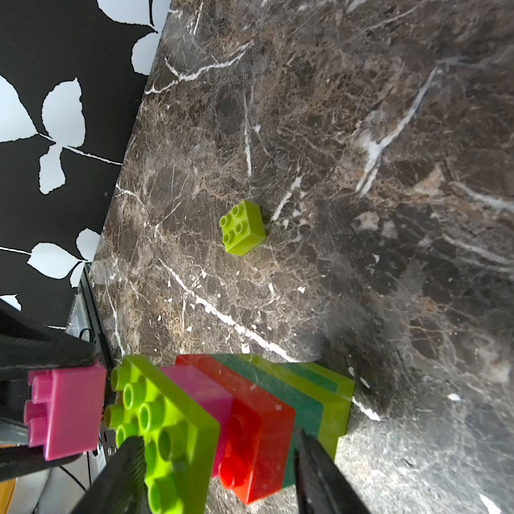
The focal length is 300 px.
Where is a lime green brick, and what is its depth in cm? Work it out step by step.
Pixel: (155, 411)
Endpoints: (126, 357), (205, 504)
Span in the image = sqrt((205 - 126)^2 + (504 - 357)^2) = 167 px
Physical span ≈ 6.1 cm
Distance from the camera = focal length * physical span / span in the image = 300 * 6.1 / 167 = 11.0 cm
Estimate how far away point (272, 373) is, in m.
0.156
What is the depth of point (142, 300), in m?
0.424
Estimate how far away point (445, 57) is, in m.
0.165
